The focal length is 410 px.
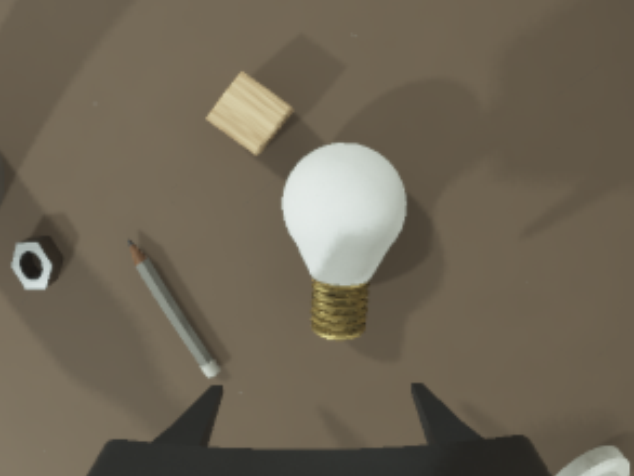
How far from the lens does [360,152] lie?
0.499 ft

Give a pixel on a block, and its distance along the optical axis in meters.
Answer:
[249,113], 0.160 meters

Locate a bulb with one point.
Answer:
[342, 230]

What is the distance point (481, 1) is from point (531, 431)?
0.900 ft

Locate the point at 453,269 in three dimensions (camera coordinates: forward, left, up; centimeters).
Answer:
(20.6, -7.2, -1.5)

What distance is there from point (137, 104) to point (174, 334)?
121 mm

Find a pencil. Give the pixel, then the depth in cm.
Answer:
(174, 310), 19.6 cm

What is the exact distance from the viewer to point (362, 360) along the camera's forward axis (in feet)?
0.71

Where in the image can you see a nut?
[29,267]

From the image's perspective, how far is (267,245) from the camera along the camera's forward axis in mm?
198

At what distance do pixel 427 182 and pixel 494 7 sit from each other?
10.1 centimetres

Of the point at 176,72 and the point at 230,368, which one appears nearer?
the point at 176,72

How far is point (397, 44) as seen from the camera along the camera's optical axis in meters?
0.18

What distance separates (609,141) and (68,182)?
0.30 meters

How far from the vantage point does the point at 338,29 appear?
17.4 centimetres

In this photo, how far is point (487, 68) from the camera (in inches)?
7.11

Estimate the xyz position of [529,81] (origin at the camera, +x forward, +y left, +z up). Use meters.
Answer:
(0.182, -0.109, 0.084)

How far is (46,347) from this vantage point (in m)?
0.21

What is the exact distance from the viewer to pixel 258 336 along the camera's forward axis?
0.21m
